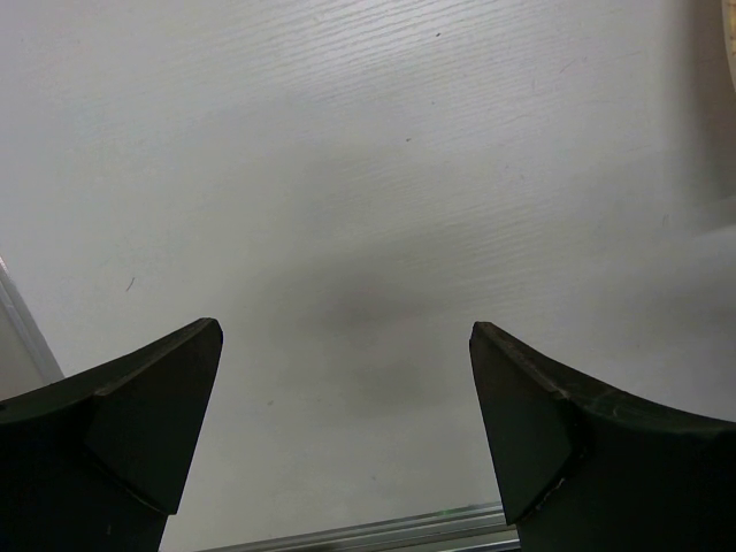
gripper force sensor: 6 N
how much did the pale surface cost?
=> i can't tell what it cost from a photo.
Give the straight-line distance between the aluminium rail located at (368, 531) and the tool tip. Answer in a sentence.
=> The distance from the fingertips to the aluminium rail located at (368, 531) is 30.8 cm.
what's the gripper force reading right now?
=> the gripper force sensor reads 6 N.
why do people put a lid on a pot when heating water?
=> a lid keeps the heat in so the water boils faster.
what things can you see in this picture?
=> there's a pale, grained surface, two dark gripper fingers, metal strips at the bottom and left edges, and a bit of a tan object at the top right.
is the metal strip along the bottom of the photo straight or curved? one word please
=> straight
